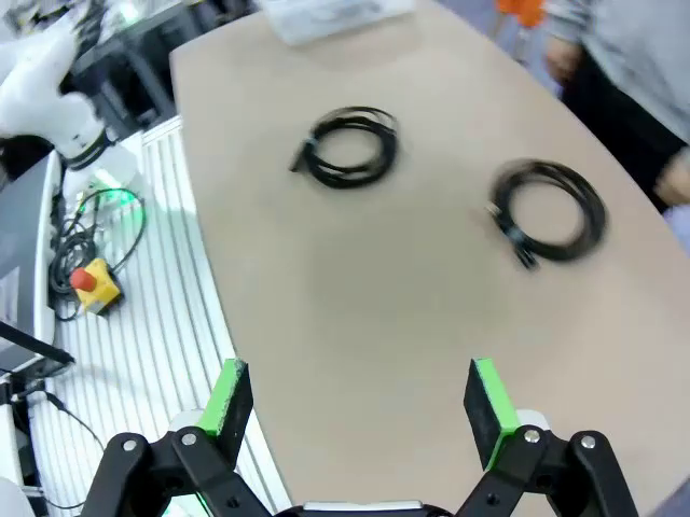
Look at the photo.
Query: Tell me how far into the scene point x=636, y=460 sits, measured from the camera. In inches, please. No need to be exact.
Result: 12
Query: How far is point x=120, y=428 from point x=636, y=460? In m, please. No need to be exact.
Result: 0.77
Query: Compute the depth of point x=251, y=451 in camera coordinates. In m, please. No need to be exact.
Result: 0.52
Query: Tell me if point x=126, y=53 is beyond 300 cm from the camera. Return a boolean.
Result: False
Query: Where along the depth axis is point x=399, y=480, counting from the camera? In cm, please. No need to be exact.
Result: 35
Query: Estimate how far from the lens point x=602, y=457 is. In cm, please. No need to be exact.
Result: 8
